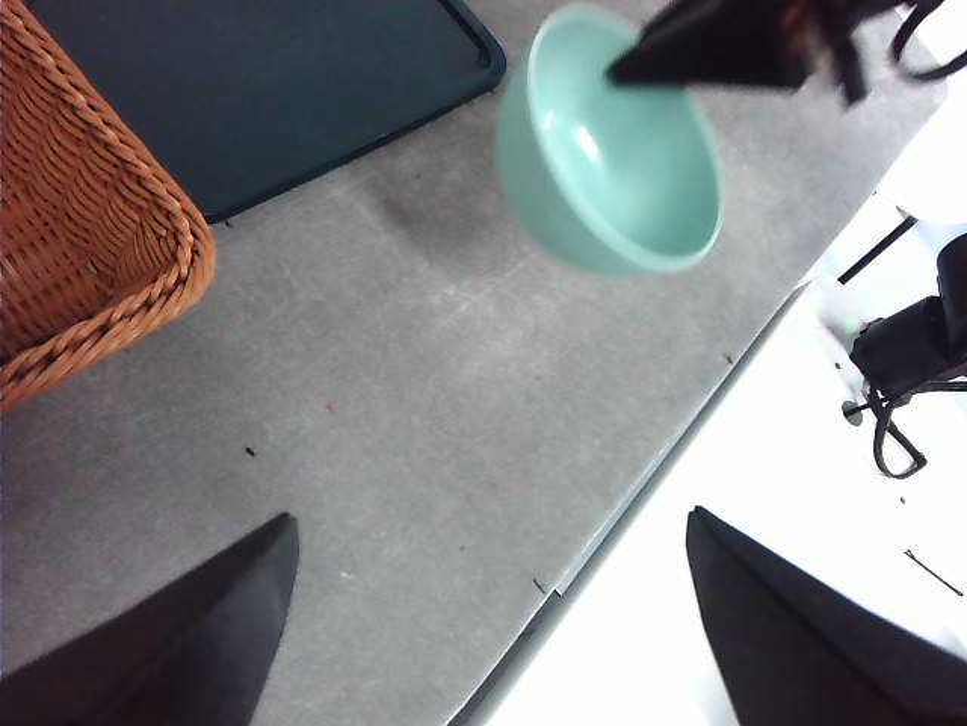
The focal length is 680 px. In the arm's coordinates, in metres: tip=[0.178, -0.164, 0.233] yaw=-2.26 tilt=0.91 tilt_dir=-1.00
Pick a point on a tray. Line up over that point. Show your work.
Tray: at (259, 91)
Going straight down, the gripper lands at: (321, 650)
Gap right in the picture: about -0.071 m
Gap up in the picture: about 0.289 m
Picture right, in the arm's axes = (cos(yaw), sin(yaw)) = (cos(-2.26), sin(-2.26)) = (-0.636, -0.772)
Picture up, in the arm's axes = (-sin(yaw), cos(yaw)) = (0.772, -0.636)
Move = gap right * picture right + gap up * picture up = -0.071 * (-0.636, -0.772) + 0.289 * (0.772, -0.636) = (0.268, -0.129) m
New position = tip + move = (0.178, -0.164) + (0.268, -0.129) = (0.446, -0.293) m
Length of the move = sqrt(0.268^2 + (-0.129)^2) = 0.297 m
Lined up before the move (within 0.02 m)? 0.297 >= 0.02, so no
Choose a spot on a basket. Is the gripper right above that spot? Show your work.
Basket: at (76, 227)
Going straight down, the gripper lands at: (321, 650)
Gap right in the picture: about -0.131 m
Gap up in the picture: about 0.167 m
Picture right, in the arm's axes = (cos(yaw), sin(yaw)) = (cos(-2.26), sin(-2.26)) = (-0.636, -0.772)
Picture up, in the arm's axes = (-sin(yaw), cos(yaw)) = (0.772, -0.636)
Move = gap right * picture right + gap up * picture up = -0.131 * (-0.636, -0.772) + 0.167 * (0.772, -0.636) = (0.212, -0.005) m
New position = tip + move = (0.178, -0.164) + (0.212, -0.005) = (0.390, -0.169) m
Length of the move = sqrt(0.212^2 + (-0.005)^2) = 0.212 m
Lined up (within 0.02 m)? 0.212 >= 0.02, so no
